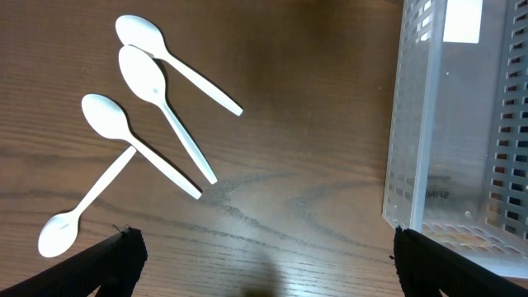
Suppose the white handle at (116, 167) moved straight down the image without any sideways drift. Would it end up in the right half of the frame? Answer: No.
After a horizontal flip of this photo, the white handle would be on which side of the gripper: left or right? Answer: Right.
